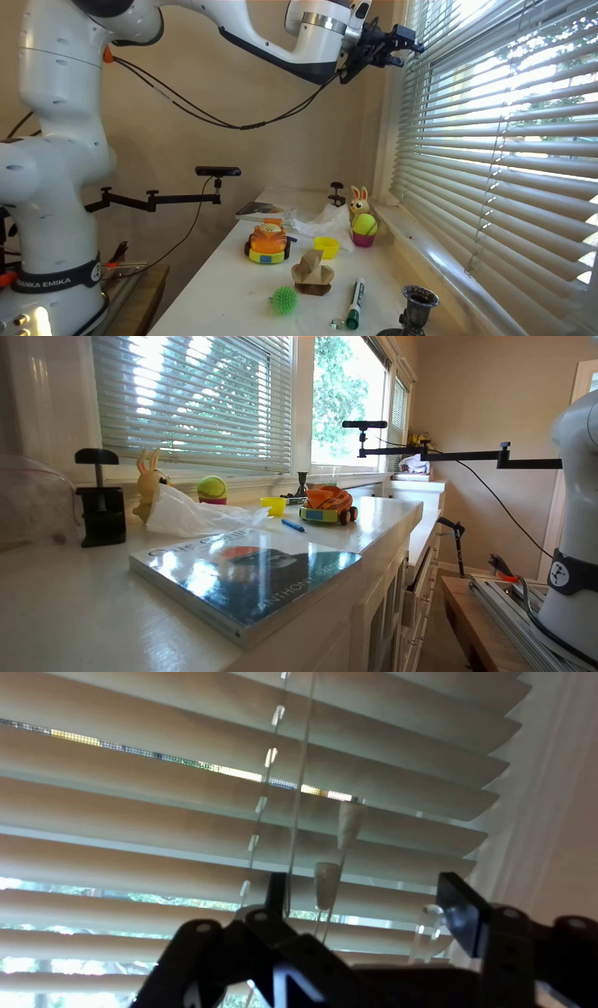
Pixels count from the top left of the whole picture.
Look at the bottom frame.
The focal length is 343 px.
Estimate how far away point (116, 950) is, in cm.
15.8
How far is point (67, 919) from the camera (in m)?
0.150
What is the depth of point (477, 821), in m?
0.189
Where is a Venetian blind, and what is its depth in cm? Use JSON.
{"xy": [117, 808], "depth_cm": 14.3}
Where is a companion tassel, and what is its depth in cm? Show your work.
Pixel: (351, 823)
Endpoints: (348, 847), (353, 802)
Span in pixels = sqrt((353 - 348)**2 + (847 - 802)**2) = 45 px
Actual span ~ 2.2 cm
Distance from the camera = focal length * actual span / span in pixels = 343 * 2.2 / 45 = 16.8 cm
